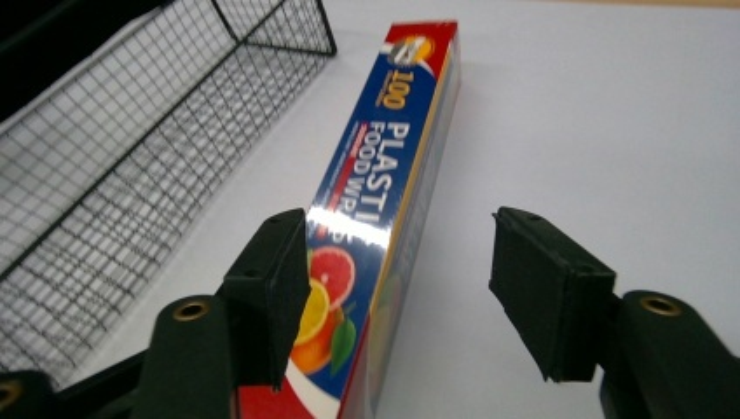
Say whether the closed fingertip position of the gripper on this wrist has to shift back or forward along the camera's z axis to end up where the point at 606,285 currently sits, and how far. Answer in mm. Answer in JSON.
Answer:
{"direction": "back", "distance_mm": 45}

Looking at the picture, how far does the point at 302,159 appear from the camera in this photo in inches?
12.22

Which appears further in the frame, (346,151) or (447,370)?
(346,151)

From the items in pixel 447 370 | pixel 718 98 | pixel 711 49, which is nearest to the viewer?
pixel 447 370

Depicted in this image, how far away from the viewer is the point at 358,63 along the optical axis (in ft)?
1.20

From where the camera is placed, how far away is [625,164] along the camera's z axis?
0.24 m

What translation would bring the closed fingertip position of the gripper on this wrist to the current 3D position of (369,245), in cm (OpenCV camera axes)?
(-0.9, 1.1, 7.7)

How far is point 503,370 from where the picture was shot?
0.640 feet

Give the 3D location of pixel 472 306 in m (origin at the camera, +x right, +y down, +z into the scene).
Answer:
(0.059, 0.056, 0.217)

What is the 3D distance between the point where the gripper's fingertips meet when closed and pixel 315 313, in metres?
0.08

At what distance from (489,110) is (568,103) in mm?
57

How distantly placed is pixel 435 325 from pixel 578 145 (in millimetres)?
160

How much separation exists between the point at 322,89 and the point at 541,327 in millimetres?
319

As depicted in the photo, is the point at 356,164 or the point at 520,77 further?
the point at 520,77

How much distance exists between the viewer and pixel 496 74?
317 millimetres

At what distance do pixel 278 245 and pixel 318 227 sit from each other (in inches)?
4.75

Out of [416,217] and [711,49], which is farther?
[711,49]

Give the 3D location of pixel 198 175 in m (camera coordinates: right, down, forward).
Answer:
(-0.145, -0.029, 0.321)

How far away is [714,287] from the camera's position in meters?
0.20

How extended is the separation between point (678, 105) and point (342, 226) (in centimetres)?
24.9

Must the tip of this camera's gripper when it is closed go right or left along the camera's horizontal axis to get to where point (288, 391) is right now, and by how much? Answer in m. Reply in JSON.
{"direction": "left", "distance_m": 0.043}

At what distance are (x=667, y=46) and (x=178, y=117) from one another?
434 mm

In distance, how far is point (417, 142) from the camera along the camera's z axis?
0.22m

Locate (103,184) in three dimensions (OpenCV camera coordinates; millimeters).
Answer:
(-243, -23, 345)

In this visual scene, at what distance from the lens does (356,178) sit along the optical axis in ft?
0.70

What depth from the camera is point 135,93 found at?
425 millimetres

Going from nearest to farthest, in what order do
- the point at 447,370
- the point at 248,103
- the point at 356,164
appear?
the point at 447,370, the point at 356,164, the point at 248,103
